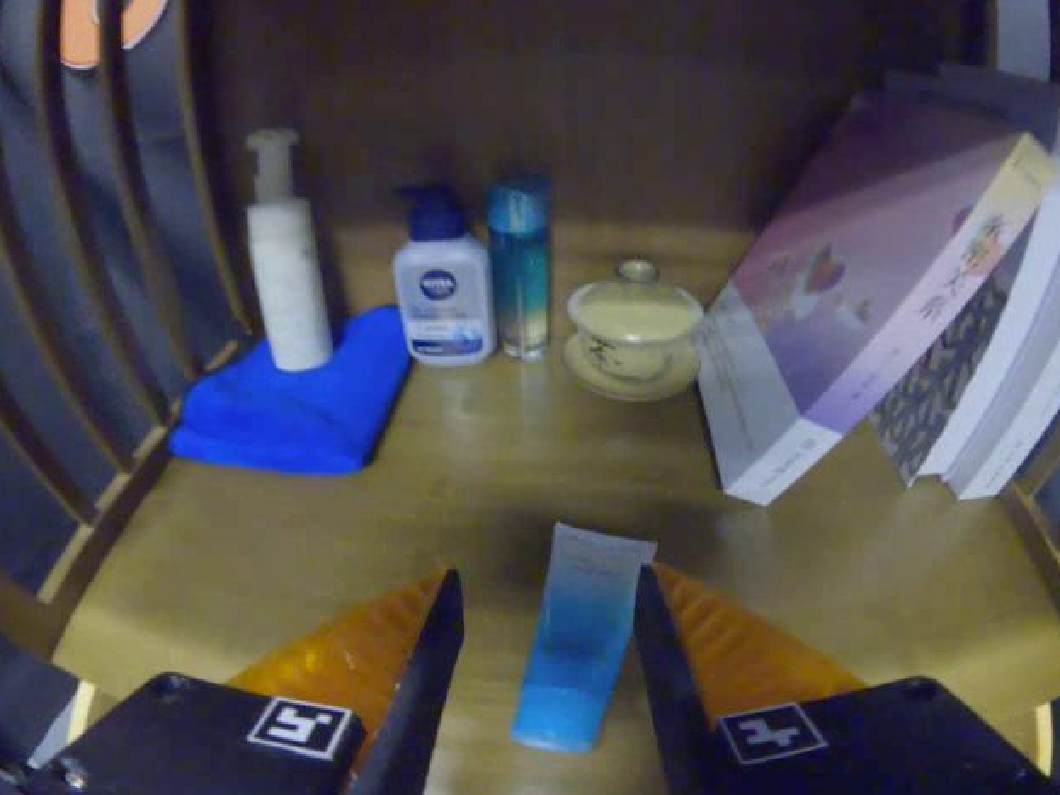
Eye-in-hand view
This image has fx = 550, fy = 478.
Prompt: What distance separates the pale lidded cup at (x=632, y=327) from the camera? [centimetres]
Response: 31 cm

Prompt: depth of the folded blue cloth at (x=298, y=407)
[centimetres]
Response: 29 cm

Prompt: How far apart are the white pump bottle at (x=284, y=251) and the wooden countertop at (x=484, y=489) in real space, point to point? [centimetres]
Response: 21 cm

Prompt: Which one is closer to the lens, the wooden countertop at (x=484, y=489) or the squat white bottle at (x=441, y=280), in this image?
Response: the wooden countertop

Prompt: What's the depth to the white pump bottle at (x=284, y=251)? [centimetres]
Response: 31 cm

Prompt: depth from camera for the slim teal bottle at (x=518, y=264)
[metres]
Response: 0.34 m

